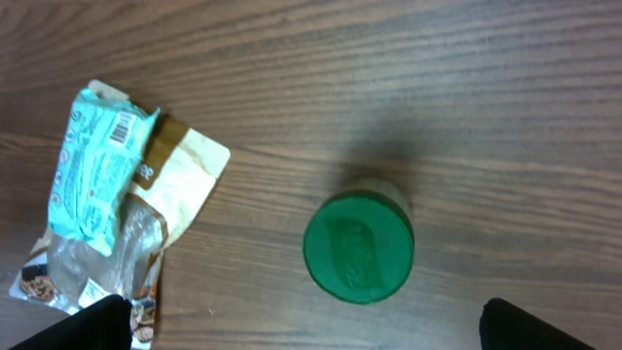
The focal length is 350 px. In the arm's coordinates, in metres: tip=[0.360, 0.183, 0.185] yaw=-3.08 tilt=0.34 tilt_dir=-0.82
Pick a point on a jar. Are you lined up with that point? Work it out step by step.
Jar: pixel (357, 248)
Spot straight below the gripper: (356, 218)
Error right in the image ≈ 0.001 m
Error up in the image ≈ -0.018 m
Image right, in the arm's axes = (cos(yaw), sin(yaw)) = (cos(-3.08), sin(-3.08)) = (-0.998, -0.062)
Image up, in the arm's axes = (-sin(yaw), cos(yaw)) = (0.062, -0.998)
Move = error right × image right + error up × image up = 0.001 × (-0.998, -0.062) + (-0.018) × (0.062, -0.998) = (-0.002, 0.018) m
Goal = tip + move = (0.360, 0.183) + (-0.002, 0.018) = (0.358, 0.201) m
Length of the move = √((-0.002)² + 0.018²) = 0.018 m
Lined up (within 0.02 m)? 0.018 < 0.02, so yes
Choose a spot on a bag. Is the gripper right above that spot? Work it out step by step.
Bag: pixel (109, 220)
Spot straight below the gripper: (356, 218)
Error right in the image ≈ -0.205 m
Error up in the image ≈ -0.024 m
Image right, in the arm's axes = (cos(yaw), sin(yaw)) = (cos(-3.08), sin(-3.08)) = (-0.998, -0.062)
Image up, in the arm's axes = (-sin(yaw), cos(yaw)) = (0.062, -0.998)
Move = error right × image right + error up × image up = -0.205 × (-0.998, -0.062) + (-0.024) × (0.062, -0.998) = (0.203, 0.037) m
Goal = tip + move = (0.360, 0.183) + (0.203, 0.037) = (0.563, 0.220) m
Length of the move = √(0.203² + 0.037²) = 0.206 m
Lined up (within 0.02 m)? 0.206 ≥ 0.02, so no
